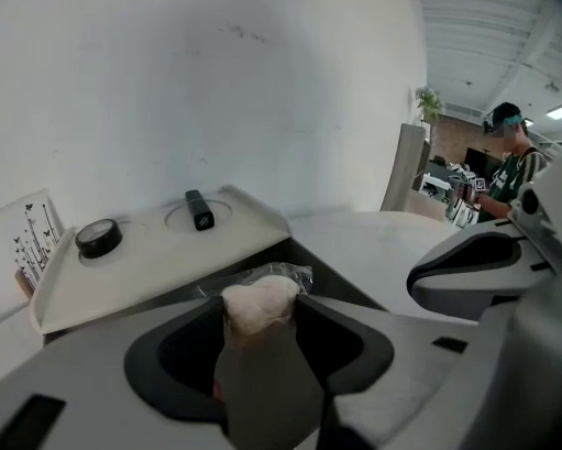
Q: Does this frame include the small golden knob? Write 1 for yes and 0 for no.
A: 0
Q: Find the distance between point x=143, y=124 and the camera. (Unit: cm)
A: about 13.2 cm
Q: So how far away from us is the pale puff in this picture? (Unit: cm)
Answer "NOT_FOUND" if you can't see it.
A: about 9.6 cm
